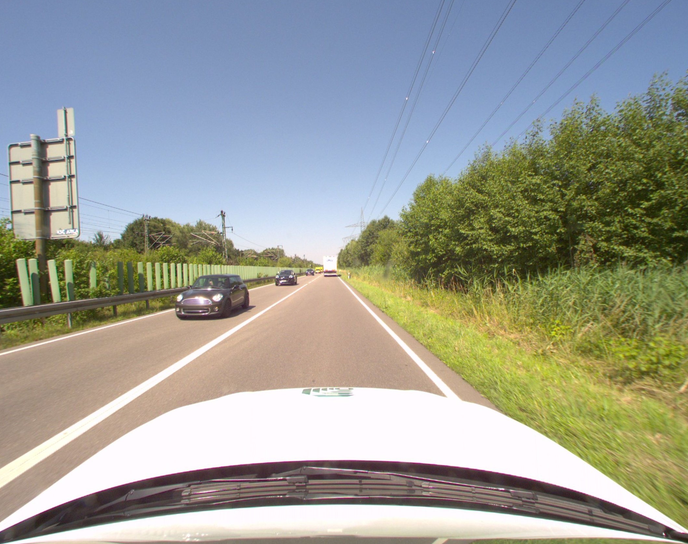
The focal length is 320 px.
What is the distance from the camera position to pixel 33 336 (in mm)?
7172

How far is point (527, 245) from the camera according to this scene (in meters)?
9.74

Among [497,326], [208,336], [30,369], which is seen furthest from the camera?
[497,326]

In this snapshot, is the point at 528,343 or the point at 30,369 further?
the point at 528,343

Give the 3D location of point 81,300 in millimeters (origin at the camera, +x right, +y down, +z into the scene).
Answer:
(-8196, 866, 9333)

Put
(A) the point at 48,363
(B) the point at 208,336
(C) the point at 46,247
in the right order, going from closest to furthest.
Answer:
(A) the point at 48,363, (B) the point at 208,336, (C) the point at 46,247

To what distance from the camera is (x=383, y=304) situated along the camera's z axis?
40.3 ft

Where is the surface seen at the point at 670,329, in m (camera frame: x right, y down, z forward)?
(4.67, 0.82, 4.90)

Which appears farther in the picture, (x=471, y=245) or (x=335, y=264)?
(x=335, y=264)

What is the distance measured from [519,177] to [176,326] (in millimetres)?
11041

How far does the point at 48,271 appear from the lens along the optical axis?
844cm

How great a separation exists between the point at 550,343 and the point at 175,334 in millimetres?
8111

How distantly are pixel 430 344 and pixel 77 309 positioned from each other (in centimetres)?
979

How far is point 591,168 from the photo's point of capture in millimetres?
9649

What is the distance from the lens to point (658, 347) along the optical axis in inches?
181

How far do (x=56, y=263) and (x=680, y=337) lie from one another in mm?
13931

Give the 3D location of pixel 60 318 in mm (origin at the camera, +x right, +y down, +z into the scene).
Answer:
(-8742, 1404, 9202)

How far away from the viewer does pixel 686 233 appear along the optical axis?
7623 mm

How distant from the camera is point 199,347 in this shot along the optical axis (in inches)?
245

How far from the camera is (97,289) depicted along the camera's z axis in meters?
9.69

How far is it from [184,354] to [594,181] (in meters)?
11.3

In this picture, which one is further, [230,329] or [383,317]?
[383,317]

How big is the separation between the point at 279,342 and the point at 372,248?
113 ft
